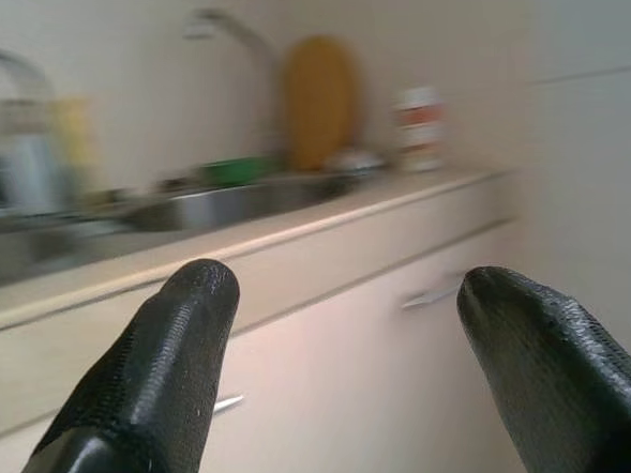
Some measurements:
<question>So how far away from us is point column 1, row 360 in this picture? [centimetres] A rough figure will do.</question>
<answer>30 cm</answer>
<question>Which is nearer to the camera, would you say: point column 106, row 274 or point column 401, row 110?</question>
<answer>point column 106, row 274</answer>
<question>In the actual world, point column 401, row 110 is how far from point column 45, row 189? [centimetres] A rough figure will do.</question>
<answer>64 cm</answer>
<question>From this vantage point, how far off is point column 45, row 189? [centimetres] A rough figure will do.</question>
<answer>78 cm</answer>
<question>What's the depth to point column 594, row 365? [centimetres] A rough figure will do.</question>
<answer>6 cm</answer>
